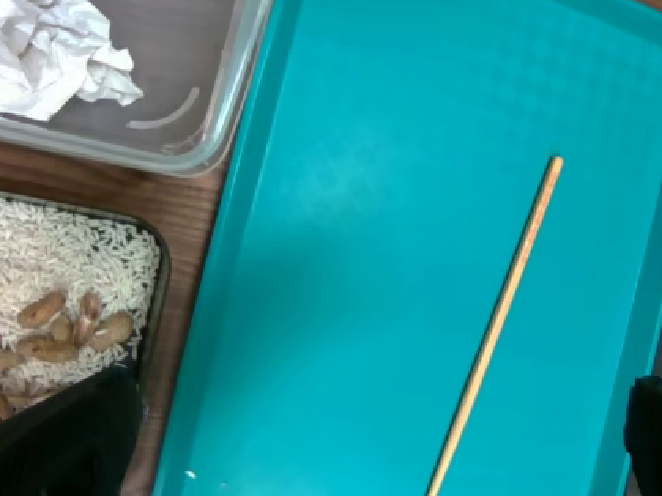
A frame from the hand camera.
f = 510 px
left/right shift for the chopstick (mm; count left as positive): -92
forward reach from the jaw tips to the chopstick (mm): 220
